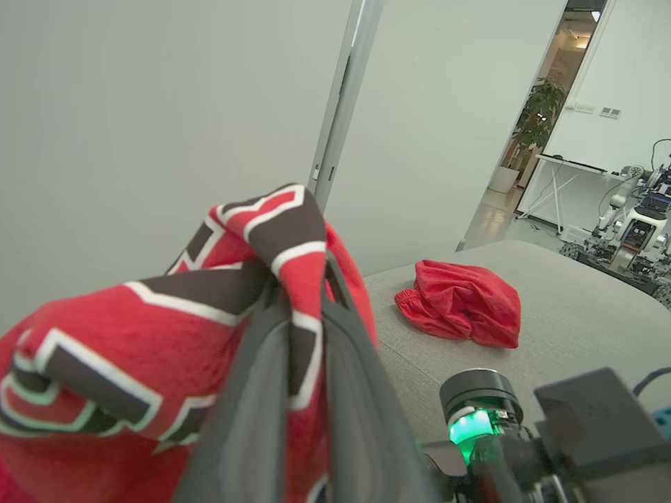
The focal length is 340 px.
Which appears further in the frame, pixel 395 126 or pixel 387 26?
pixel 395 126

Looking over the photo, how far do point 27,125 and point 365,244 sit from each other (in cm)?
83.1

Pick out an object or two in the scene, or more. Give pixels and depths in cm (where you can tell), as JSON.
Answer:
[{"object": "jersey", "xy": [113, 364]}, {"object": "cushion", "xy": [588, 321], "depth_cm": 69.4}]

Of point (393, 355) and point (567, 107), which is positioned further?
point (567, 107)

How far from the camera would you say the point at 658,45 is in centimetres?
268.0

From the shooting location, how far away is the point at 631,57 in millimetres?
2822

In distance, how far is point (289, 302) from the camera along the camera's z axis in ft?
0.259

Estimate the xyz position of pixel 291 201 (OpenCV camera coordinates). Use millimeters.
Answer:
(-12, -13, 90)

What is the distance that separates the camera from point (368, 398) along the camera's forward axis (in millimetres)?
63

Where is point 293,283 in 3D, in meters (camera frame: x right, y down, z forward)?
(-0.009, 0.007, 0.075)

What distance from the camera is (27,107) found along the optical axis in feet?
1.183

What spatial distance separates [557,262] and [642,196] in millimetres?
1411

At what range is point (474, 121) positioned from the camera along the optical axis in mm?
1154

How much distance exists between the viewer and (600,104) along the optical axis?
9.960ft

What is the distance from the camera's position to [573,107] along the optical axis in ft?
10.455

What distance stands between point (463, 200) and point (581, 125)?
2616mm

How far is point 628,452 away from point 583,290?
887mm

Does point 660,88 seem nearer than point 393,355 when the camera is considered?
No
